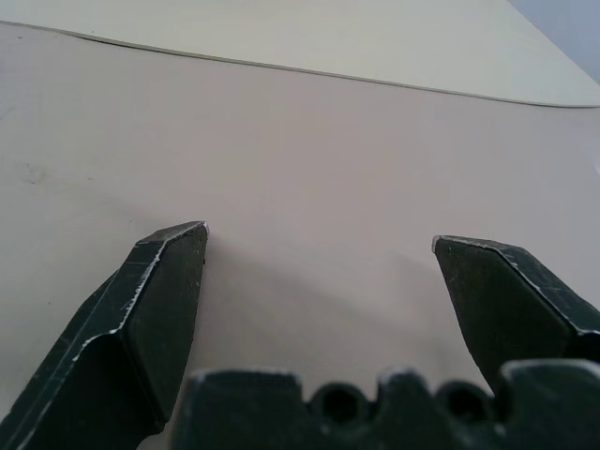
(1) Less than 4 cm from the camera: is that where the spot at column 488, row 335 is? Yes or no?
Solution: no
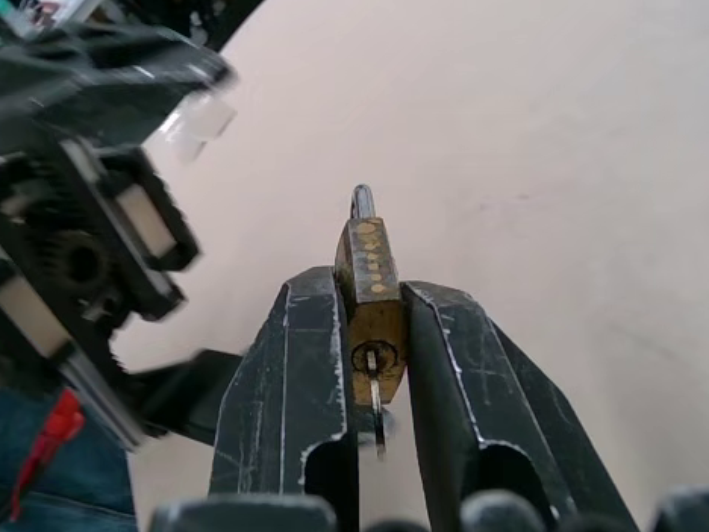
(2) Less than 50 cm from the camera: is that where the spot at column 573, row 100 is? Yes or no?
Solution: yes
